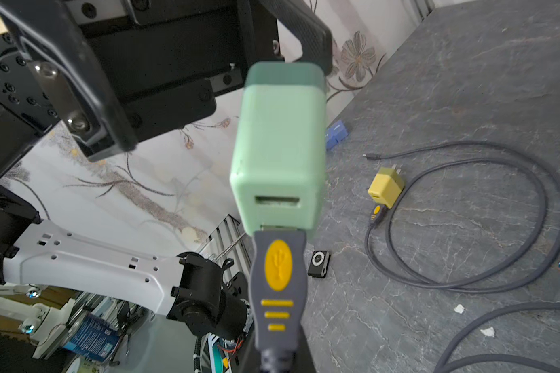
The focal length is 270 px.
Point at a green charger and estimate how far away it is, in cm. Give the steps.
Location: (278, 164)
Opposite edges: (235, 148), (325, 151)
Size in pixels = √((325 − 235)² + (151 − 148)²) = 90 px
Actual size ≈ 2.3 cm
Depth = focal length × actual size ÷ size in pixels = 270 × 2.3 ÷ 90 = 6.9 cm
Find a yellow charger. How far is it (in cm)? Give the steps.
Location: (386, 188)
Opposite edges: (374, 177), (400, 193)
Size in pixels = √((400 − 374)² + (193 − 177)²) = 31 px
Actual size ≈ 4.5 cm
Depth = focal length × actual size ÷ size in pixels = 270 × 4.5 ÷ 31 = 39.2 cm
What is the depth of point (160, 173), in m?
0.668
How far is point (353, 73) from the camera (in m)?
0.730
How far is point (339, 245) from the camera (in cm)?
44.8
